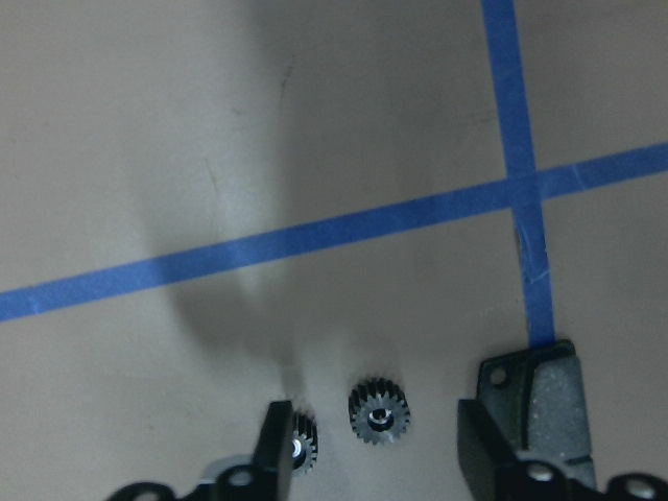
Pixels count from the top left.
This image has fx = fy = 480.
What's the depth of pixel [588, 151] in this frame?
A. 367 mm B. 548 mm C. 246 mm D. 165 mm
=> D
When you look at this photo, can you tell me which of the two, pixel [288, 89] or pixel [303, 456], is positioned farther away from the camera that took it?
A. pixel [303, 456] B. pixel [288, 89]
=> A
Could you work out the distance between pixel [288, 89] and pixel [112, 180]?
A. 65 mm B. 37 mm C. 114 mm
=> A
